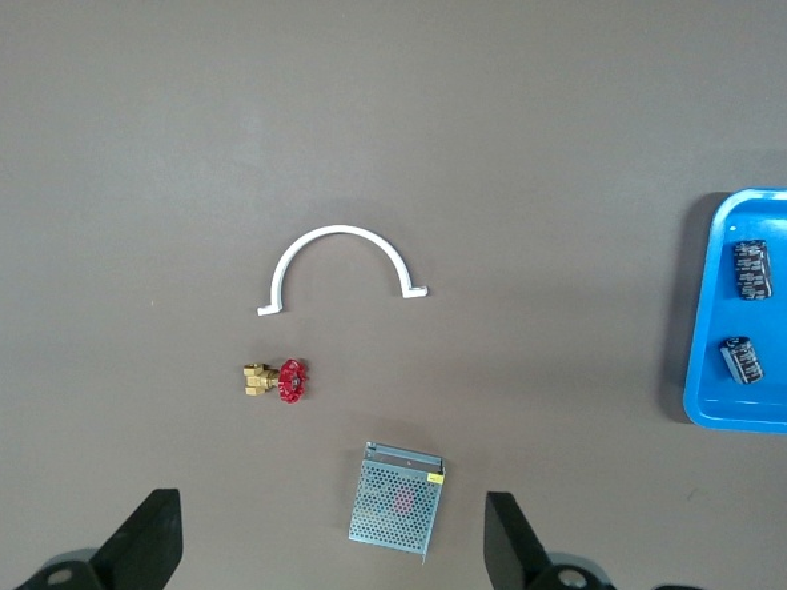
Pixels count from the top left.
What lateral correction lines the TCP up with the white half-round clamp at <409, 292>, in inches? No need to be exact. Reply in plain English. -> The off-center distance of the white half-round clamp at <409, 292> from the gripper centerline is 2 in to the right.
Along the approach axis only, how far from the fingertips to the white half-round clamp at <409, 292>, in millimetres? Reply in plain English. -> Along where the gripper points, the separation between its tips and the white half-round clamp at <409, 292> is 429 mm.
